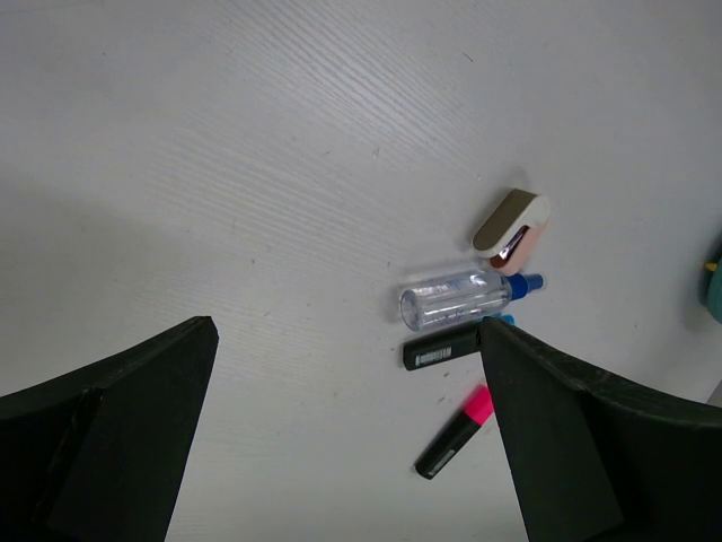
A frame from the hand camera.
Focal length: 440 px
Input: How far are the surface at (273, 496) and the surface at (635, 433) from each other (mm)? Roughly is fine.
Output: Looks like 346 mm.
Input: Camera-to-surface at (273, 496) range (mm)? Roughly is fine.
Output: It's roughly 354 mm from the lens.
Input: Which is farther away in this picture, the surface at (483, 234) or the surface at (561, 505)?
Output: I think the surface at (483, 234).
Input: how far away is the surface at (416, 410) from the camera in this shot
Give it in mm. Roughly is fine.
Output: It's about 392 mm away.
